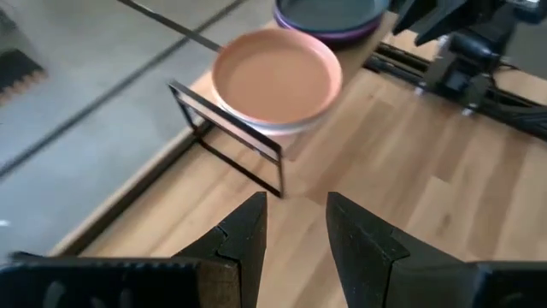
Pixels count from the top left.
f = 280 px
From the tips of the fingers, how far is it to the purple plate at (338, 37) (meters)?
approximately 0.398 meters
